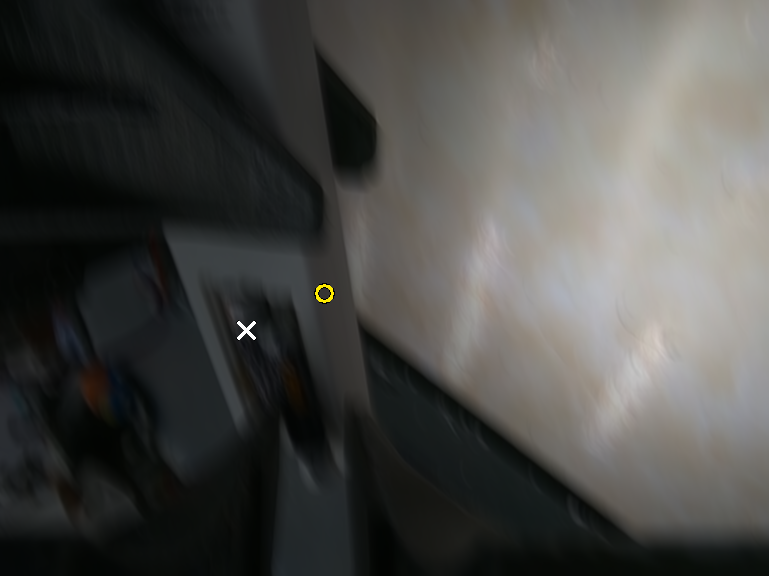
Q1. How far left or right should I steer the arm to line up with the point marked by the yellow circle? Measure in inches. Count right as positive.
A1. 0.1

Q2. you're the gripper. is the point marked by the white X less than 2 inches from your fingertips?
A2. Yep

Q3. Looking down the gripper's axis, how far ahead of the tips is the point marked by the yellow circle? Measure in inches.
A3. 0.3

